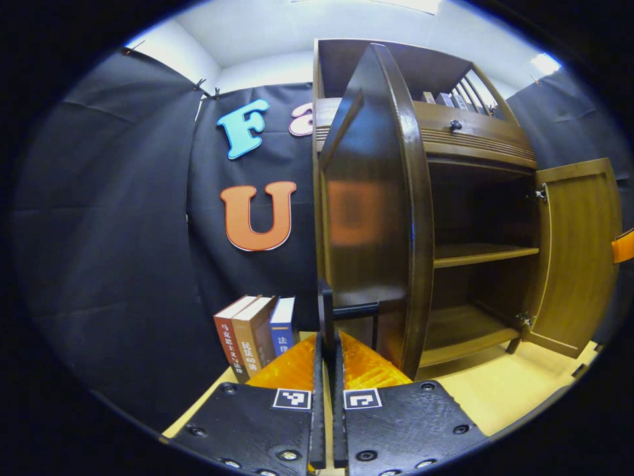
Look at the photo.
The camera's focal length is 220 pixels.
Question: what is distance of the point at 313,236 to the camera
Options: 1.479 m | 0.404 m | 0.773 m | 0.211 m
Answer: 0.773 m

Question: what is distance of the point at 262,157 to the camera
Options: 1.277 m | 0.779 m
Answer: 0.779 m

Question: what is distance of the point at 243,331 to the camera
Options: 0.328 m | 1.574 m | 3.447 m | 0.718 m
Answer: 0.328 m

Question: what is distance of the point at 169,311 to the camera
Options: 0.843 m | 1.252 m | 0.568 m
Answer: 0.568 m

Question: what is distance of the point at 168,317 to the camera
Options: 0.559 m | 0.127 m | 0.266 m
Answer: 0.559 m

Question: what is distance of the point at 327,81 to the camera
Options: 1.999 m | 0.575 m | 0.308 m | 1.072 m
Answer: 0.575 m

